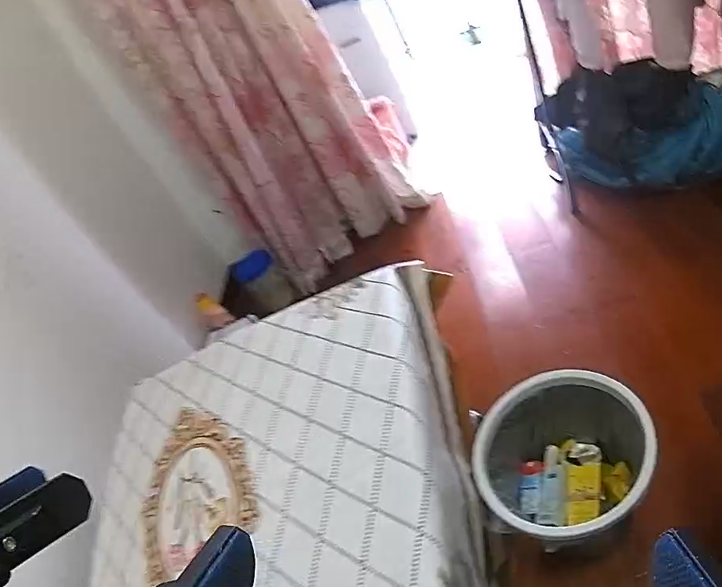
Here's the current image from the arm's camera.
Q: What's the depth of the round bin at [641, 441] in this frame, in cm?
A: 54.3
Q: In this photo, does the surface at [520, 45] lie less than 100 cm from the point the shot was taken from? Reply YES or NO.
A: NO
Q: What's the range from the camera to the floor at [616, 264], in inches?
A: 43.2
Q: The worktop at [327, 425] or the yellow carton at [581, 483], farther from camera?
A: yellow carton
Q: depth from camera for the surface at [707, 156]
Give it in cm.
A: 105.1
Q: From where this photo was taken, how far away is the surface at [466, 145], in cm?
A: 187.1
